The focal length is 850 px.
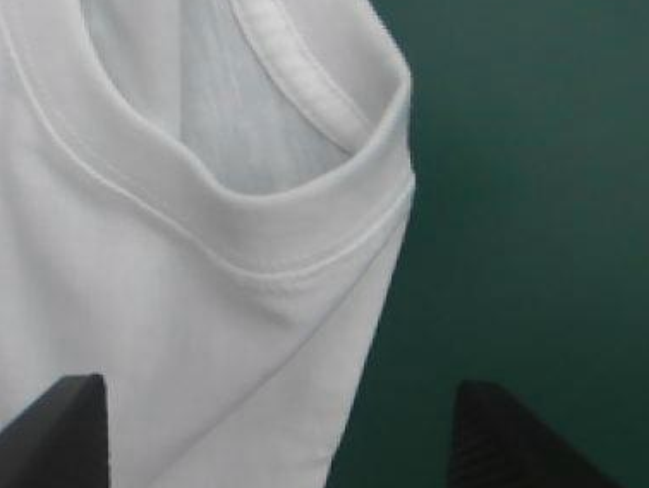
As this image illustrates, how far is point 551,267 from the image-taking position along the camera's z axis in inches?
7.89

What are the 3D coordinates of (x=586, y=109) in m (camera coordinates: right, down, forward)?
(0.058, -0.030, 0.192)

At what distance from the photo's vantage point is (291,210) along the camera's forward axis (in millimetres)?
188

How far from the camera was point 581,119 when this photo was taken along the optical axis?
19.3cm

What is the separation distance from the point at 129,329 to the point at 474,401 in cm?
10.5

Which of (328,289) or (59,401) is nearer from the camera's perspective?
(59,401)

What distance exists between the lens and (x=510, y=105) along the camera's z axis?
19.2 centimetres

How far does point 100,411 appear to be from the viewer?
11.4 cm

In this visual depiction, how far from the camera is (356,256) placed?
0.195 m

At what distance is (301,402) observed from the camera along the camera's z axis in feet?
0.681

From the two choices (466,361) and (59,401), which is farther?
(466,361)

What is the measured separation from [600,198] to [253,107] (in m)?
0.081

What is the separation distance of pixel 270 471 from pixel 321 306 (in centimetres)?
4.6

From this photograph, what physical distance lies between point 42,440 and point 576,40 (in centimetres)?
14.4

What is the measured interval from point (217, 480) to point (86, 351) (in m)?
0.047

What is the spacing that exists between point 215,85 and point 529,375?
100 millimetres

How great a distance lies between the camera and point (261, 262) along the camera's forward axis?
0.627 ft

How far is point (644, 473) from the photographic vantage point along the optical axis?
8.34 inches

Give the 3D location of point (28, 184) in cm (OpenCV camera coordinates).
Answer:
(-6.8, -1.4, 19.1)

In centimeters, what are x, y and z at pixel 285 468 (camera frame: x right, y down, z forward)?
(-1.0, 5.5, 21.2)
